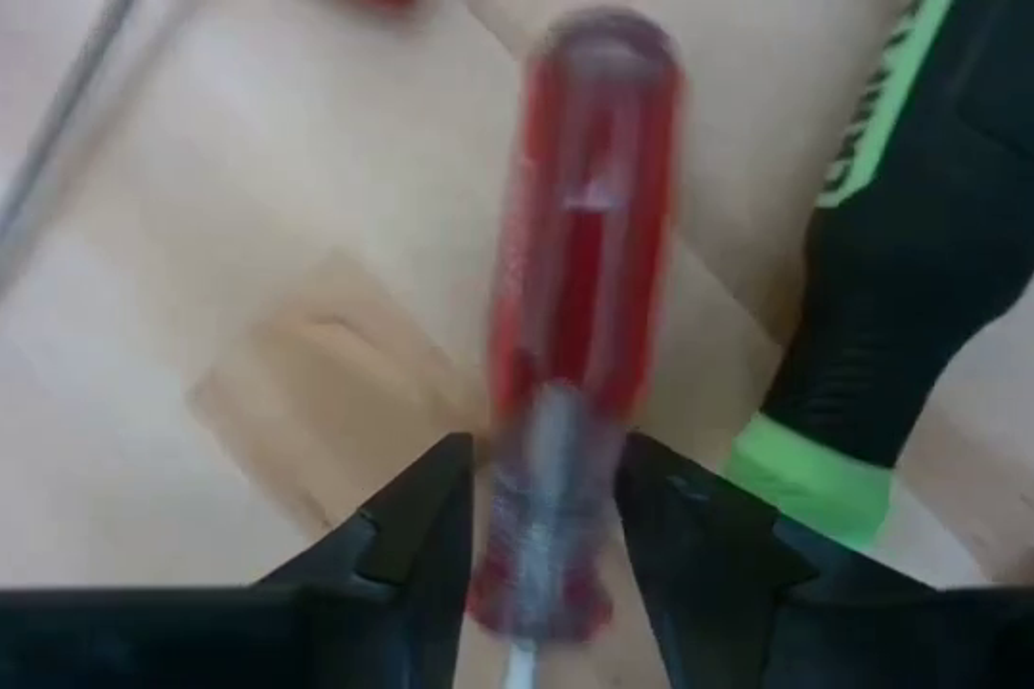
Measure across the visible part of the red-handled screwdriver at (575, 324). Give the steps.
Actual span: about 2.6 cm
Opposite edges: (492, 313), (651, 335)
Span in the image = sqrt((651 - 492)^2 + (335 - 313)^2) = 161 px
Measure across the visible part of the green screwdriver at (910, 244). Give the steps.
Actual span: about 2.9 cm
Opposite edges: (818, 203), (1021, 294)
Span in the image = sqrt((1021 - 818)^2 + (294 - 203)^2) = 222 px
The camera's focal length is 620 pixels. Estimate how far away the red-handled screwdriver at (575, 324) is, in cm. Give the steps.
Distance = focal length * actual span / span in the image = 620 * 2.6 / 161 = 10.0 cm
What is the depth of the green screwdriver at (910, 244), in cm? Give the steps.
Distance = focal length * actual span / span in the image = 620 * 2.9 / 222 = 8.1 cm
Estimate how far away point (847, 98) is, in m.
0.101
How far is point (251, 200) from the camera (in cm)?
11.2
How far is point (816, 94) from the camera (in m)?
0.102
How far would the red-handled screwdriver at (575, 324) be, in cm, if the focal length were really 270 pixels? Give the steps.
Distance = focal length * actual span / span in the image = 270 * 2.6 / 161 = 4.4 cm
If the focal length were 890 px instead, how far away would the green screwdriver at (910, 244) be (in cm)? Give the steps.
Distance = focal length * actual span / span in the image = 890 * 2.9 / 222 = 11.6 cm
